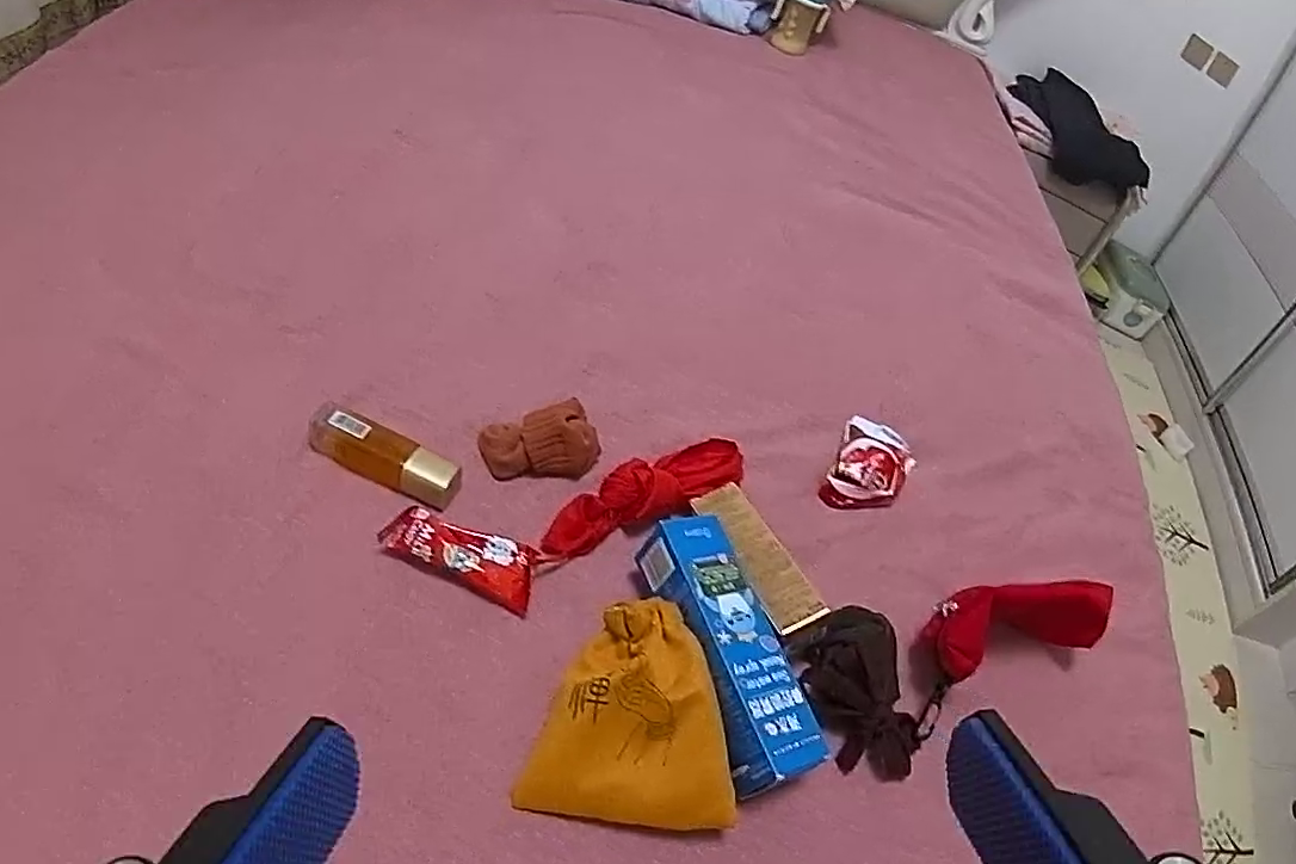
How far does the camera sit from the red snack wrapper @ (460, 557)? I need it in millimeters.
Close to 459 millimeters.

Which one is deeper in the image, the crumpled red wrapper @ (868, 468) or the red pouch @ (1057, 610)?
the crumpled red wrapper

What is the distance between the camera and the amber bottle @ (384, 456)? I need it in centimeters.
The depth is 48.3 centimeters.

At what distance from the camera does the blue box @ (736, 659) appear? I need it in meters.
The camera is 0.421 meters from the blue box @ (736, 659).

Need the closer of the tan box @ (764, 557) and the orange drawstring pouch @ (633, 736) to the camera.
Pretty sure it's the orange drawstring pouch.

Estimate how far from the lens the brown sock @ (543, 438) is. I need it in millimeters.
It's about 509 millimeters away.

